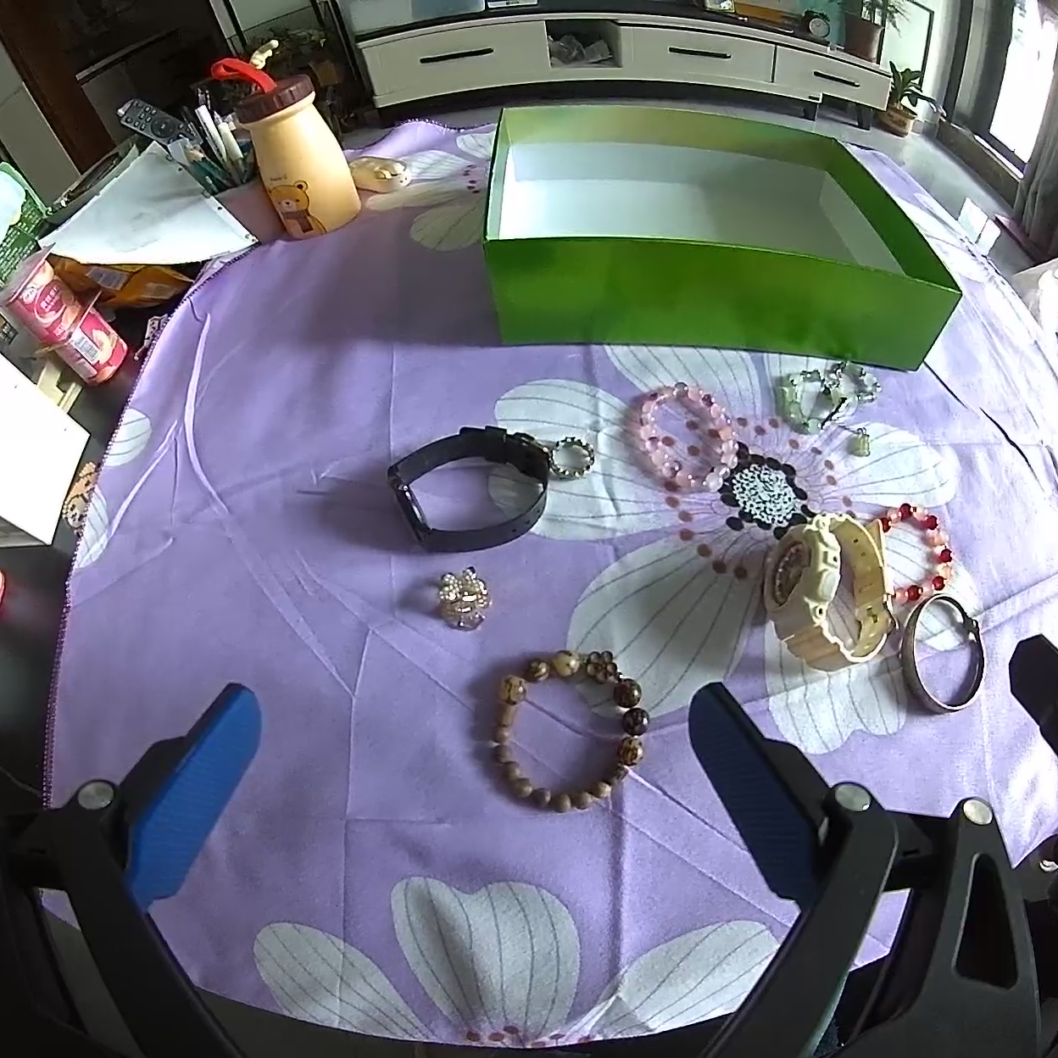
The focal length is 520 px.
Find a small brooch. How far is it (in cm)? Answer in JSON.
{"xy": [464, 598], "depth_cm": 21.5}
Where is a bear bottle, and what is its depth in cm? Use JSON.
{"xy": [299, 162], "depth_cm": 31.1}
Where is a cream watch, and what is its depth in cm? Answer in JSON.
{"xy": [829, 594], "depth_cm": 16.3}
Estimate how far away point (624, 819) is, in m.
0.177
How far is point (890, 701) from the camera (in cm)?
17.2
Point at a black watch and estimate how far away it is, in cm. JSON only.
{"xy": [473, 497], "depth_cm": 24.6}
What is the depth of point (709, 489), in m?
0.229
